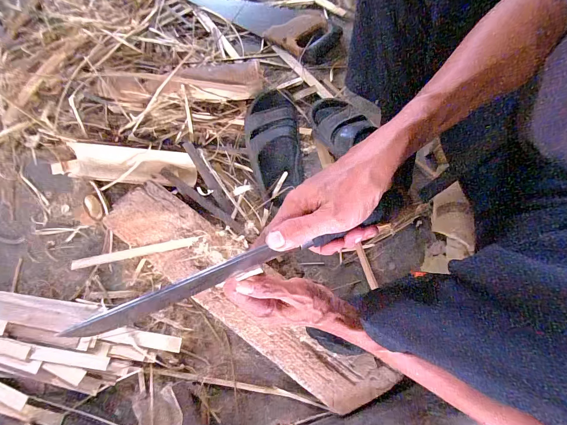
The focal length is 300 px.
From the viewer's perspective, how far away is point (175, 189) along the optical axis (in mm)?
579

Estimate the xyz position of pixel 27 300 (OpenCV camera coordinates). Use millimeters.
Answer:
(-450, 156, 534)

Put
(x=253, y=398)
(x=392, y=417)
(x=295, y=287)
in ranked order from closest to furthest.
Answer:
(x=295, y=287) < (x=392, y=417) < (x=253, y=398)

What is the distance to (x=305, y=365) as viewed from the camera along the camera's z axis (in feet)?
1.573

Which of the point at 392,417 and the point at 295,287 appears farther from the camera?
the point at 392,417

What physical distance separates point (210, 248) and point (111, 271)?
0.201 m

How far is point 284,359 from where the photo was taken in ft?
1.583

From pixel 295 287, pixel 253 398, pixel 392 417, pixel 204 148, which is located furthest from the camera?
pixel 204 148

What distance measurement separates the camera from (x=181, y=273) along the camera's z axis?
518mm

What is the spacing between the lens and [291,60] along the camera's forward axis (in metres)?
0.674

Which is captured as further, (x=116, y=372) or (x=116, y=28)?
(x=116, y=28)

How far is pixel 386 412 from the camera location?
462 millimetres

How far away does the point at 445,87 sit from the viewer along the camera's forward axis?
0.255 m

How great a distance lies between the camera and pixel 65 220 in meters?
0.584

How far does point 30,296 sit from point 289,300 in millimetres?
515

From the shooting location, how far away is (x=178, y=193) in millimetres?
580

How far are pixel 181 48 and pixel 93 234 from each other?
0.439m

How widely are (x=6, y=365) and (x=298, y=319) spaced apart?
20.24 inches

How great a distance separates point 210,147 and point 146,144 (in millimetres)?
125

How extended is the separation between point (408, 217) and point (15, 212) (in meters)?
0.758

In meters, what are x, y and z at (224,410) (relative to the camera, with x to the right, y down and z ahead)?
(-0.098, 0.331, 0.505)

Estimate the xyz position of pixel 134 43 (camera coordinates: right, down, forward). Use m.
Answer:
(-0.311, -0.354, 0.633)

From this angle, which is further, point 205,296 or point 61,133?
point 61,133
